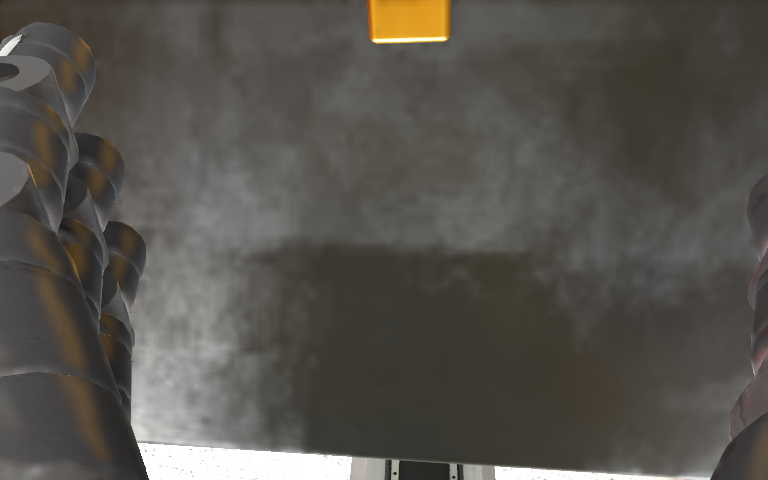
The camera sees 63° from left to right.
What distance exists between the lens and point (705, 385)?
0.41m

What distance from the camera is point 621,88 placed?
290mm

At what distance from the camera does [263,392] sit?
1.432ft

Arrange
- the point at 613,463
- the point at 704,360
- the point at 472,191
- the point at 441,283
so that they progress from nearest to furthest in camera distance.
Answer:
the point at 472,191, the point at 441,283, the point at 704,360, the point at 613,463

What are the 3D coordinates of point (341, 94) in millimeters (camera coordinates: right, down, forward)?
(-20, -69, 299)

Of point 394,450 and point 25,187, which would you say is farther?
point 394,450

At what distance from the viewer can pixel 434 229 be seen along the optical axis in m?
0.34

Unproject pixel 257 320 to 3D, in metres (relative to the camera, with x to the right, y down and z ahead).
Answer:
(-0.079, 0.050, 0.394)

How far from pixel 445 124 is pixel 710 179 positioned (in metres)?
0.14

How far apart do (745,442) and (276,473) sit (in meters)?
2.10

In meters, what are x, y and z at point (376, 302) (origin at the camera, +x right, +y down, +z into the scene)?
(-0.005, 0.038, 0.380)

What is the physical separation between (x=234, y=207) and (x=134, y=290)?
8.15 inches

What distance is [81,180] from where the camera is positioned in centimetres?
11.7

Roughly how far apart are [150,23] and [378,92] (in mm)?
107

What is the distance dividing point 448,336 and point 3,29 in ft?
0.94

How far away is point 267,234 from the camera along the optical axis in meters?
0.35

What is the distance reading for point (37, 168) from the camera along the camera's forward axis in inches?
3.29

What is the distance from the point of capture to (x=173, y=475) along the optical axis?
80.63 inches

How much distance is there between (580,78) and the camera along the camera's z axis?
0.947 feet

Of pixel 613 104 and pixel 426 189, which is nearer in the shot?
pixel 613 104

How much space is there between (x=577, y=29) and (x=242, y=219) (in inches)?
7.67

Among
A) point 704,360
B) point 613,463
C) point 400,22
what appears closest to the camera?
point 400,22

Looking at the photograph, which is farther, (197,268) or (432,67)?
(197,268)
